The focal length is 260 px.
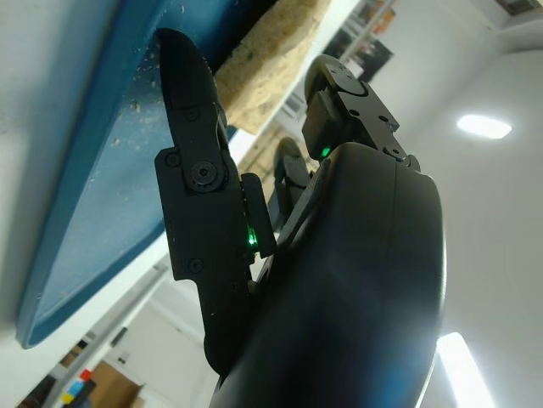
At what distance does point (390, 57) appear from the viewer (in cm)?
331.9

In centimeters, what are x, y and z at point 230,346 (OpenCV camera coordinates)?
(-1.0, 4.2, 7.3)

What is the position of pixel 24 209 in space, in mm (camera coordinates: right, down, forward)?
(-80, 3, 84)

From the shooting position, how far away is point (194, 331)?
3.244 m

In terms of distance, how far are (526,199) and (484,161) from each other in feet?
2.410

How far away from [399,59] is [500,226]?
2.363 metres

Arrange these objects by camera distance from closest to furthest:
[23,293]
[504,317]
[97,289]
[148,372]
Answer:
[23,293]
[97,289]
[504,317]
[148,372]

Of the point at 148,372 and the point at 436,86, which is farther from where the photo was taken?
the point at 436,86

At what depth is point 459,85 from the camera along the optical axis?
11.798 feet

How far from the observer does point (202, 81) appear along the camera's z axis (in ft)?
0.265

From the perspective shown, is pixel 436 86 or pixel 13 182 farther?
pixel 436 86

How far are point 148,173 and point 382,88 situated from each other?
13.288 ft

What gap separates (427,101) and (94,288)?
14.821 feet

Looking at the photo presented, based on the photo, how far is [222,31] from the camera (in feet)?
0.369

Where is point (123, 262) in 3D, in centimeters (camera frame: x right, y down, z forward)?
(-13.3, 5.8, 24.3)

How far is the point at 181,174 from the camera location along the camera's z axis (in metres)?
0.077

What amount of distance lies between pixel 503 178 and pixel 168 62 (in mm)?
3485

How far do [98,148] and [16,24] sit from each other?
0.036 m

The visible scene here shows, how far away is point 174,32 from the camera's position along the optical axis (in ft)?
0.271

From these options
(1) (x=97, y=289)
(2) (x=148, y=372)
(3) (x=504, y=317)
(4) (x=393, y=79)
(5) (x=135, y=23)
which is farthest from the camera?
(4) (x=393, y=79)

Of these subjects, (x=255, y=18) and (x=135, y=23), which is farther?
(x=255, y=18)

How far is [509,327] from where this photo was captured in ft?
5.968

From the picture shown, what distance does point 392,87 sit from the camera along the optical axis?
3.515 metres
